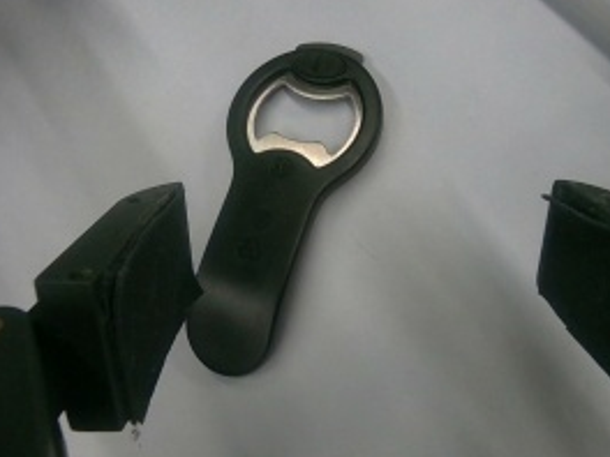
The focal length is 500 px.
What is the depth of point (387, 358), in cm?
13.1
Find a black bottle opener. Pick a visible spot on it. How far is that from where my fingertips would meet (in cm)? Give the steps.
Where the fingertips would meet: at (369, 252), depth ≈ 11.2 cm
Black bottle opener: at (287, 171), depth ≈ 14.0 cm
Forward = object depth − fingertip depth = 14.0 − 11.2 = 2.8 cm
Right of the fingertips ≈ -2.0 cm
Down from the fingertips ≈ -2.1 cm
Distance = √(forward² + right² + down²) = √(2.8² + (-2.0)² + (-2.1)²) = 4.0 cm
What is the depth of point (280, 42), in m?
0.163
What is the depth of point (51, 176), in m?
0.170
